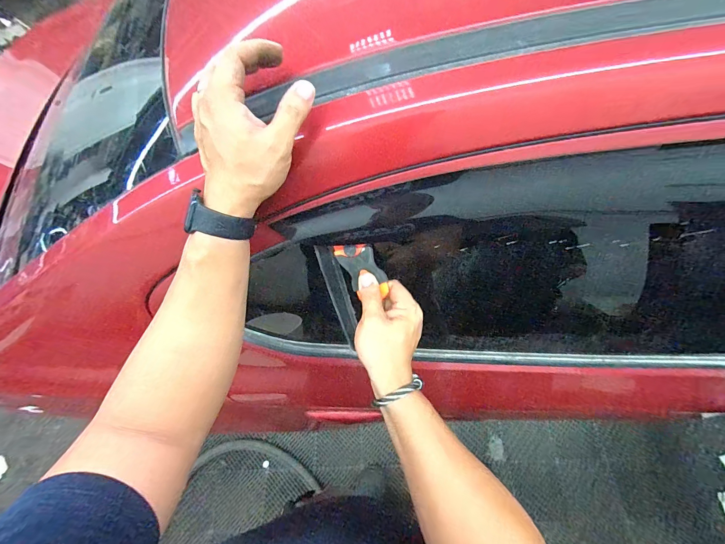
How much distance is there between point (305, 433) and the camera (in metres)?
1.406

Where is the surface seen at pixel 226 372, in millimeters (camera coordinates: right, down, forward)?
(-145, 108, 336)

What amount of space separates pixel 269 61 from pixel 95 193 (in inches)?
22.98

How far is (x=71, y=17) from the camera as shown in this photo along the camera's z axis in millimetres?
1084

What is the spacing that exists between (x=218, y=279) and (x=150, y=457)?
165 mm

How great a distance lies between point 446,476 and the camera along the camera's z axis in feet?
0.992

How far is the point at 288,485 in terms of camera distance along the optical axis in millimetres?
1342

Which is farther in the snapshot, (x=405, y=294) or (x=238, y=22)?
(x=238, y=22)

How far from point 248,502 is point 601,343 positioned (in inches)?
57.60

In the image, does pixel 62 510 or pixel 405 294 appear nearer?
pixel 62 510

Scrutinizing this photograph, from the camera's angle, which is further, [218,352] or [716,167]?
[716,167]

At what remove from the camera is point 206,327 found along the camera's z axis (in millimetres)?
307

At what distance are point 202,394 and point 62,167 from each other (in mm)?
619

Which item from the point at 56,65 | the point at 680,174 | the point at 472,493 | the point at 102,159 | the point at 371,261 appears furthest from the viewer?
the point at 56,65

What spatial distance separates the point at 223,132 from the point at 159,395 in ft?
0.800

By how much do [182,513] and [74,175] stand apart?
54.88 inches

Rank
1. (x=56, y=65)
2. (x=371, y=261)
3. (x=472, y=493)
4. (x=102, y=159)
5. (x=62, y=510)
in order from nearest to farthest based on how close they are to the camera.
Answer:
(x=62, y=510)
(x=472, y=493)
(x=371, y=261)
(x=102, y=159)
(x=56, y=65)

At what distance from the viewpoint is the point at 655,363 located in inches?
20.99

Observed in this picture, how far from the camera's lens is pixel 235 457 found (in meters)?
1.398

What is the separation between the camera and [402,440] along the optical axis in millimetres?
333

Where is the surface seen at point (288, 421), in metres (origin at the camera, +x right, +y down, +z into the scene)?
(-0.332, 0.672, 1.418)

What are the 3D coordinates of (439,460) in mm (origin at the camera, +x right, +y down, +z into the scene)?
(75, 184, 308)

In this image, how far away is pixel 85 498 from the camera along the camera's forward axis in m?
0.239
